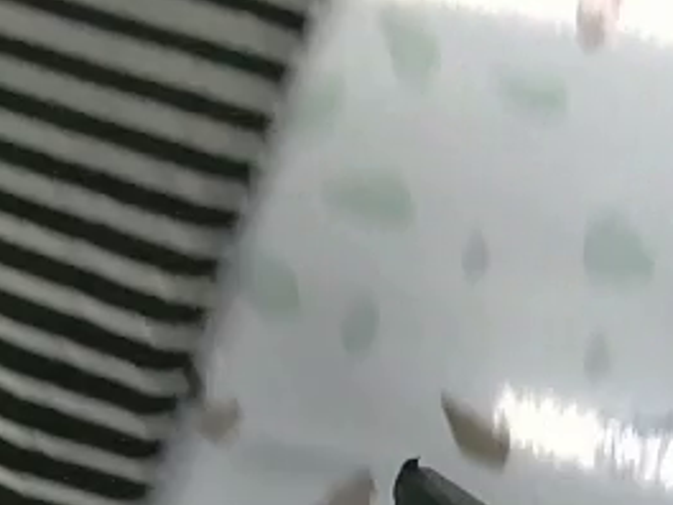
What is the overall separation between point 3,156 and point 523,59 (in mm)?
101

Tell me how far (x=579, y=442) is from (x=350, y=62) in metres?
0.088

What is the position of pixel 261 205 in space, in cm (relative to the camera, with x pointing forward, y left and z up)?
(20.0, 1.5, 0.9)

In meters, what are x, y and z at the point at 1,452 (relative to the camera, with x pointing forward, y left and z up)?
(0.197, 0.069, -0.041)

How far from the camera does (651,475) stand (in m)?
0.207

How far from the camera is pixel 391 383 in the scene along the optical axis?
205 millimetres

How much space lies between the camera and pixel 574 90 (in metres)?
0.196

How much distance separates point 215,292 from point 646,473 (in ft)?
0.307

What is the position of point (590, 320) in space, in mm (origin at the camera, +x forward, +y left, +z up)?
(203, -49, -14)

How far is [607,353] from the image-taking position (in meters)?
0.204

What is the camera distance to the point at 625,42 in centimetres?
19.5

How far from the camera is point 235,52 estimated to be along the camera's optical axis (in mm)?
193

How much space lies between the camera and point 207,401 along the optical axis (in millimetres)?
207

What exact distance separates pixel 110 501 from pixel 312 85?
3.63 inches

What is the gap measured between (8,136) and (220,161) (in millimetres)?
43

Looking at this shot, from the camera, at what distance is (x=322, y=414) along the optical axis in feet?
0.678

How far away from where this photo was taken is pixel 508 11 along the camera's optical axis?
19.4cm
